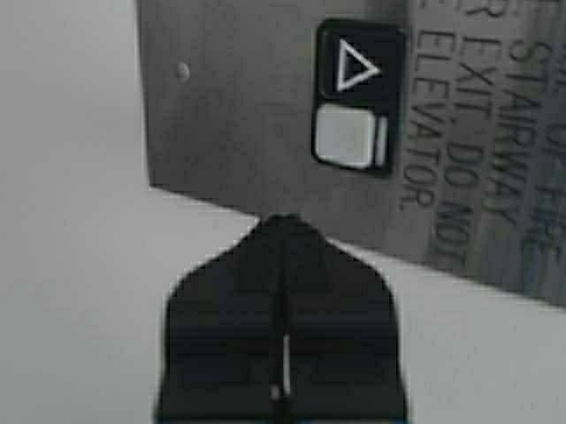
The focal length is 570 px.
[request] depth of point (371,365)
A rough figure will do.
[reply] about 0.20 m
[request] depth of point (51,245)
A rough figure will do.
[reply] about 0.34 m
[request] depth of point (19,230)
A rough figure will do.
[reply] about 0.34 m
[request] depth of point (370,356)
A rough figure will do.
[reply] about 0.20 m
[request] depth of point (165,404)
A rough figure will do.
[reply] about 0.20 m
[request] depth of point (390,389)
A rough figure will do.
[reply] about 0.19 m
